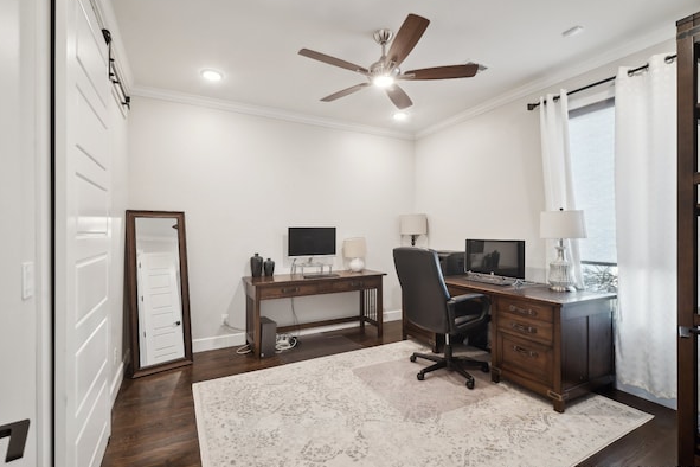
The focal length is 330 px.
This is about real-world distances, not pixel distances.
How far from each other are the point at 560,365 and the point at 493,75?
2538 mm

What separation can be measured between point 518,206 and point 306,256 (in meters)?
2.42

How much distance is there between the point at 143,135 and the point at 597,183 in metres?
4.23

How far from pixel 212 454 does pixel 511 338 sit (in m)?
2.27

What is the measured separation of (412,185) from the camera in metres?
4.96

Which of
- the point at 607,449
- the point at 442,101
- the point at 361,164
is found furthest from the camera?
the point at 361,164

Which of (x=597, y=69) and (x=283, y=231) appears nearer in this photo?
(x=597, y=69)

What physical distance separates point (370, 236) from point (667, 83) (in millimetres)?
3148

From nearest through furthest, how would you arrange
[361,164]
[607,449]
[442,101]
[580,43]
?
[607,449]
[580,43]
[442,101]
[361,164]

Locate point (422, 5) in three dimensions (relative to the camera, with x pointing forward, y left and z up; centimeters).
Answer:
(216, -46, 147)

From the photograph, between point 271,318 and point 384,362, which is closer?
point 384,362

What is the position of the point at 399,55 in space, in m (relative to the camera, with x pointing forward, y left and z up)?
(2.16, -0.32, 1.15)

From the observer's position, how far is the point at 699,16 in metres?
1.38

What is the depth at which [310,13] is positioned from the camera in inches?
87.6

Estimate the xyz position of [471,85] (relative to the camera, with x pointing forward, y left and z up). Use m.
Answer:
(3.38, -1.22, 1.48)

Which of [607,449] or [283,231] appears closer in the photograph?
[607,449]

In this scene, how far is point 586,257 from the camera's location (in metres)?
2.93

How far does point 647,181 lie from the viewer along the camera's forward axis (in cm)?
246

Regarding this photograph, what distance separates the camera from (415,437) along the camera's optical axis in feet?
6.66

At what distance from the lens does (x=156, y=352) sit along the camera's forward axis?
3.05 m

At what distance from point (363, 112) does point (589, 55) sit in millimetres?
2197

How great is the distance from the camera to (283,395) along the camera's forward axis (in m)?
2.55

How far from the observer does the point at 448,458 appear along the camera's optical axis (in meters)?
1.85
